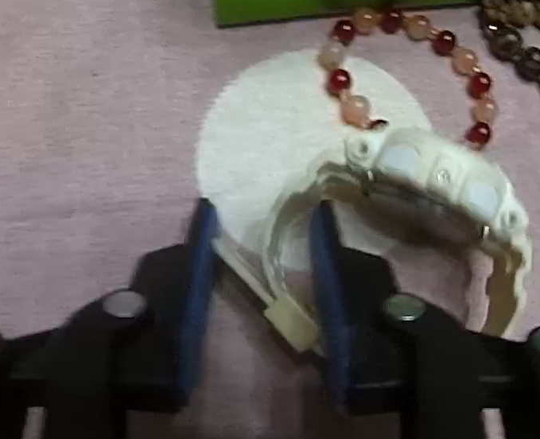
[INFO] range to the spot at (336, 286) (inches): 3.6
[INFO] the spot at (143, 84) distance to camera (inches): 5.7
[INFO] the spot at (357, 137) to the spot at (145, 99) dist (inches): 2.7
